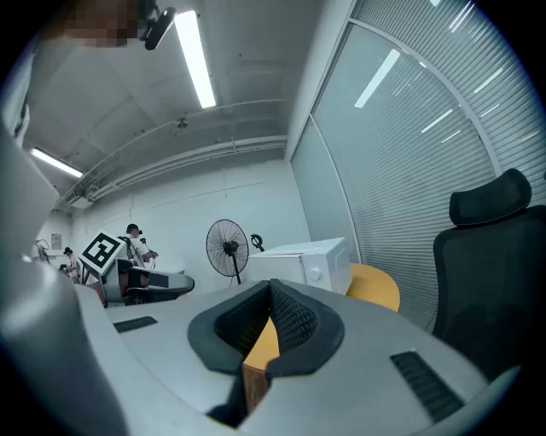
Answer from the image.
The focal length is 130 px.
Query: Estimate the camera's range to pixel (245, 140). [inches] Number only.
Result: 80.4
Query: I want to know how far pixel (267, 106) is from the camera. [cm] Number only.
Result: 211.4
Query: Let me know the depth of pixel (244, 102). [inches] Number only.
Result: 59.7
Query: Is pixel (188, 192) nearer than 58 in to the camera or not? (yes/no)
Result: no
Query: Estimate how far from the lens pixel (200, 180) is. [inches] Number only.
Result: 95.5
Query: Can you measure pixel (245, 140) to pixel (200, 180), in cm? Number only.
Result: 123.4
